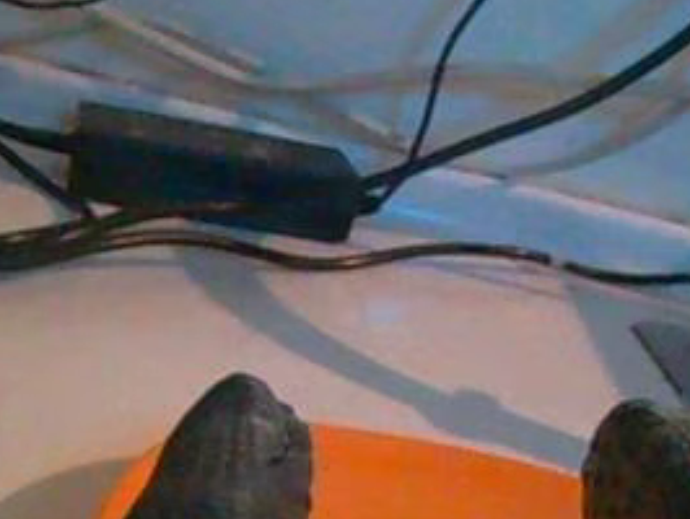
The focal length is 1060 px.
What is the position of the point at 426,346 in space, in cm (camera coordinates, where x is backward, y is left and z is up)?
(-43.7, -3.4, -3.7)

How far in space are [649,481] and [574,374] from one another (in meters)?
0.37

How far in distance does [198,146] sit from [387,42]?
0.11 m

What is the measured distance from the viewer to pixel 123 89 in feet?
1.73

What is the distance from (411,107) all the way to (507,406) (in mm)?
190

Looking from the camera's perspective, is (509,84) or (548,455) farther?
(509,84)

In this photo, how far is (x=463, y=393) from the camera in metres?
0.41

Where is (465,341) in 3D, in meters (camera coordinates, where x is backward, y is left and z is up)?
(-0.452, -0.052, -0.037)

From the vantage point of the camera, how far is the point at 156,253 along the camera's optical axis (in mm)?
445

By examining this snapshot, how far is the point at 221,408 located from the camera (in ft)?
0.31

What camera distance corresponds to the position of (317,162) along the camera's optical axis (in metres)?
0.51

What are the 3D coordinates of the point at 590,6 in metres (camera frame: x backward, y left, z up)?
(-0.515, -0.118, 0.120)

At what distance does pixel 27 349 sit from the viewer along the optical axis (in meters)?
0.35

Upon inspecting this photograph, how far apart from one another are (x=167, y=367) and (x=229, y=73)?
0.689 feet

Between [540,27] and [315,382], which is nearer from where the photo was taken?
[315,382]

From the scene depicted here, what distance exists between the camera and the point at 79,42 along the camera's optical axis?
20.58 inches

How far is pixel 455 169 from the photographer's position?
56.8cm

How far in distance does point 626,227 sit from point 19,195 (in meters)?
0.32

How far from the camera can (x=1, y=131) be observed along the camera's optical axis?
486 millimetres

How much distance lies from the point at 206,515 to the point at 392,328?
1.216 ft

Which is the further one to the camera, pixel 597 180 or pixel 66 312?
pixel 597 180
